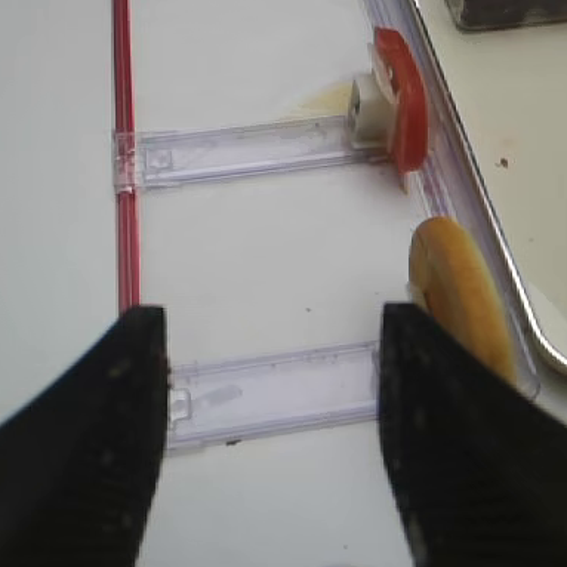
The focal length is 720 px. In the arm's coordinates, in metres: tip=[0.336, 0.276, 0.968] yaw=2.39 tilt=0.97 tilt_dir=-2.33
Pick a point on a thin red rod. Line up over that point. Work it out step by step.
Thin red rod: pixel (119, 102)
Spot straight below the gripper: (267, 551)
Error right in the image ≈ -0.087 m
Error up in the image ≈ 0.242 m
Image right, in the arm's axes = (cos(yaw), sin(yaw)) = (cos(2.39), sin(2.39)) = (-0.731, 0.683)
Image up, in the arm's axes = (-sin(yaw), cos(yaw)) = (-0.683, -0.731)
Move = error right × image right + error up × image up = -0.087 × (-0.731, 0.683) + 0.242 × (-0.683, -0.731) = (-0.102, -0.236) m
Goal = tip + move = (0.336, 0.276) + (-0.102, -0.236) = (0.234, 0.040) m
Distance to move = √((-0.102)² + (-0.236)²) = 0.257 m
Lined up to begin with (within 0.02 m)? 0.257 ≥ 0.02, so no
